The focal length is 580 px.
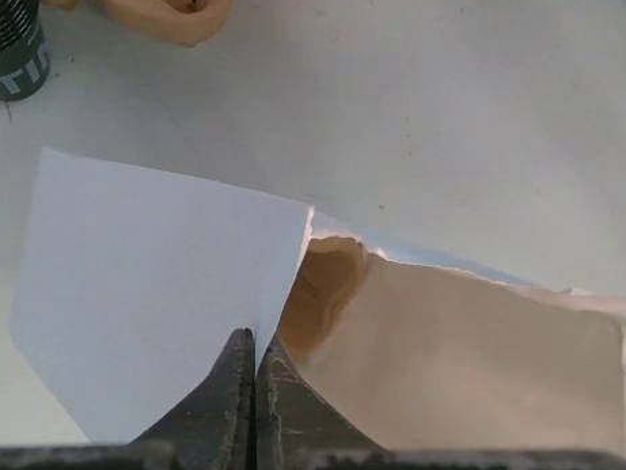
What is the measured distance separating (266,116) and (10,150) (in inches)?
8.37

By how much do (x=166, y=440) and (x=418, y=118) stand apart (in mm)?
488

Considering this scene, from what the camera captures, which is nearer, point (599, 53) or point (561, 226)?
point (561, 226)

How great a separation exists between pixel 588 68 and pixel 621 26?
2.43 inches

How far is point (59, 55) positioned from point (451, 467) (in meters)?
0.53

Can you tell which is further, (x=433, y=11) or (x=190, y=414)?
(x=433, y=11)

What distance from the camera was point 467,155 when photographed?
1.751ft

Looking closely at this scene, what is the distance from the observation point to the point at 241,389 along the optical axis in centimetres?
9.9

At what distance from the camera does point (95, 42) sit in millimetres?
493

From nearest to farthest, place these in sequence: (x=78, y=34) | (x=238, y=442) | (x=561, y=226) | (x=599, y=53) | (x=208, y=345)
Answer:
1. (x=238, y=442)
2. (x=208, y=345)
3. (x=78, y=34)
4. (x=561, y=226)
5. (x=599, y=53)

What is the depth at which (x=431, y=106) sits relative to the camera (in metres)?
0.54

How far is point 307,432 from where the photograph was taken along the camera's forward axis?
0.265ft

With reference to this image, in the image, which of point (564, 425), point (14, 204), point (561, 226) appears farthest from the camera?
point (561, 226)

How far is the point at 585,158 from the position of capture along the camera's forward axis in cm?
55.6

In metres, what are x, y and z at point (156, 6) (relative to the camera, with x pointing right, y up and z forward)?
(-0.118, 0.171, 0.438)

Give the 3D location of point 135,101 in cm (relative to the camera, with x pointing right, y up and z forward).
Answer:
(-15.0, 11.2, 48.6)

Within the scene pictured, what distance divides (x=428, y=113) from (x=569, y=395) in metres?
0.32

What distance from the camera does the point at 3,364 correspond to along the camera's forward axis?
1.356 feet

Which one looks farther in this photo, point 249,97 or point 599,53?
point 599,53

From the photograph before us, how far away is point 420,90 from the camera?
0.54m

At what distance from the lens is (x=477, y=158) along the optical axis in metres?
0.54

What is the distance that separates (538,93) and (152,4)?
35.3cm

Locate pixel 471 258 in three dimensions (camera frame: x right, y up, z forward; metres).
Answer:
(0.134, -0.021, 0.510)
